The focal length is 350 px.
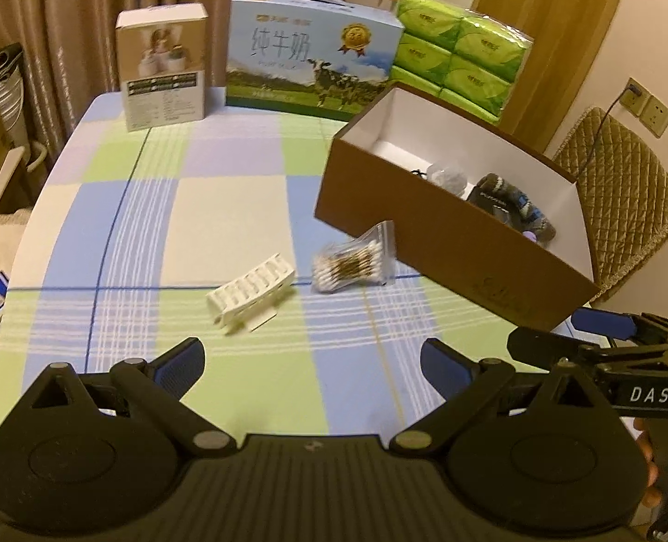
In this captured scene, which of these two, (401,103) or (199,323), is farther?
(401,103)

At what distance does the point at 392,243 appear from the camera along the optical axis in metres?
0.377

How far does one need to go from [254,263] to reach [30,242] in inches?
11.64

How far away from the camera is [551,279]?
324 millimetres

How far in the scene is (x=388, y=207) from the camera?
36.6 cm

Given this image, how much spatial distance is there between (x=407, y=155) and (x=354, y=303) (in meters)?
0.314

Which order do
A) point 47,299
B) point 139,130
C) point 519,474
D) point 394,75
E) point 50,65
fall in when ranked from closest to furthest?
point 519,474
point 47,299
point 139,130
point 394,75
point 50,65

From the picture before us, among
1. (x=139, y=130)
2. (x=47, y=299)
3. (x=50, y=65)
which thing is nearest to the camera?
(x=47, y=299)

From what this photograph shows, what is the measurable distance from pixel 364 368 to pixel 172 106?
18.59 inches

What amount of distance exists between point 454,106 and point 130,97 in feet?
1.644

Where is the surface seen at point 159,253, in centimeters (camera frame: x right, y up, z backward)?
(-19.2, 1.9, -34.6)

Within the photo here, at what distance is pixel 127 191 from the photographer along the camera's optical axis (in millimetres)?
384

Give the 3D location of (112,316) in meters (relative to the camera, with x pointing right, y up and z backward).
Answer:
(-0.220, -0.047, -0.291)

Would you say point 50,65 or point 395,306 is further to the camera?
point 50,65

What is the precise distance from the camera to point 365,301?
0.374m

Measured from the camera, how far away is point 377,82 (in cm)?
52.0

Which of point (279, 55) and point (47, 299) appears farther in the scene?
point (279, 55)

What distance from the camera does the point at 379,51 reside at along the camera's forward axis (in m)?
0.473

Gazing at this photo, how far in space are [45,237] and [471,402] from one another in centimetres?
46.0

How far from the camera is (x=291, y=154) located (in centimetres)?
49.6

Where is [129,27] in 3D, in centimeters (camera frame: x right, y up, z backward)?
(-27.5, 33.2, -31.9)

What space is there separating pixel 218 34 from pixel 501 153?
121.5 cm

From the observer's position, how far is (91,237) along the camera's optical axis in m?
0.334
